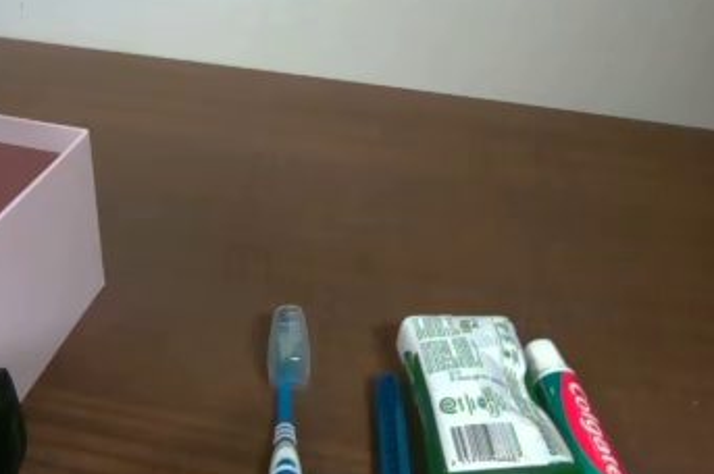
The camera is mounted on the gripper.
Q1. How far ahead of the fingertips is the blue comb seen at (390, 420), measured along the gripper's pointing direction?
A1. 5.7 in.

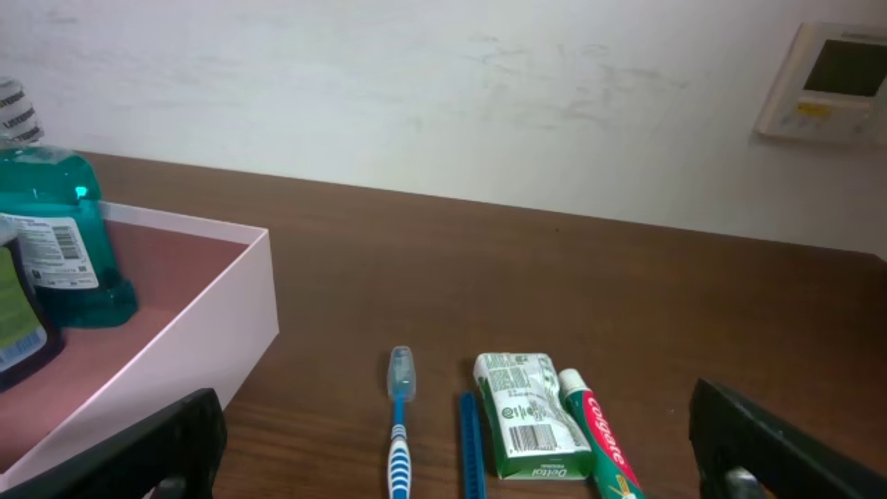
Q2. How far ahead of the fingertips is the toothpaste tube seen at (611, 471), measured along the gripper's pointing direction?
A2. 4.2 in.

